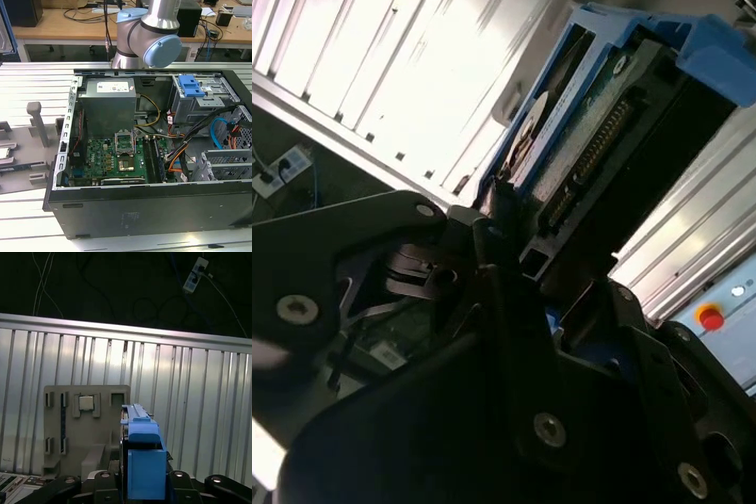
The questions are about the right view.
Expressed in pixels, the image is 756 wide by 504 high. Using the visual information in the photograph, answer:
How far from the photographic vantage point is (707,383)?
0.106m

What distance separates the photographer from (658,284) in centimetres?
60.5

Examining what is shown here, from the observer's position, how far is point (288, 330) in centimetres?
6.5

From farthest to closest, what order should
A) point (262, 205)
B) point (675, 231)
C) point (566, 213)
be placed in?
point (262, 205) → point (675, 231) → point (566, 213)

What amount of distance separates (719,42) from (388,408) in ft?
0.323

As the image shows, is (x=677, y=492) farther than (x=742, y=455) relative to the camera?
No

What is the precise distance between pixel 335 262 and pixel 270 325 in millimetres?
20

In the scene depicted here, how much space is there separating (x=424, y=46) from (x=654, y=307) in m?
0.468

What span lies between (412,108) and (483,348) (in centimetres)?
45.0

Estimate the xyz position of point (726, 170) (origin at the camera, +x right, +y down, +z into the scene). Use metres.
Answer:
(0.273, -0.099, 0.510)

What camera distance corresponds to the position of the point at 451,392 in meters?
0.071

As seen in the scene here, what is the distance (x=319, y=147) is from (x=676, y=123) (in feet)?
4.750

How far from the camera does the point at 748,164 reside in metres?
0.505

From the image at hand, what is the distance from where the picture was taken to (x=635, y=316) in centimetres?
11.8

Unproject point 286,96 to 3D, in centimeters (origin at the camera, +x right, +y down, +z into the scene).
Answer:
(-24.4, -17.5, 47.4)

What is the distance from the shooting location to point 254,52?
452mm

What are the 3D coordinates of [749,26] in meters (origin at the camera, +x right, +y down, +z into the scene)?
(0.237, -0.218, 0.401)

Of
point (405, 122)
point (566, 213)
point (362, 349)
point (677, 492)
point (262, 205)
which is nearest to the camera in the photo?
point (677, 492)

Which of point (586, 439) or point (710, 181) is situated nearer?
point (586, 439)

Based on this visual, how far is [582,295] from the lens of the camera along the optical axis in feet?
0.416

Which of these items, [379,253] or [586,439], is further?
[379,253]

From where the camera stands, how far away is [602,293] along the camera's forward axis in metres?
0.124
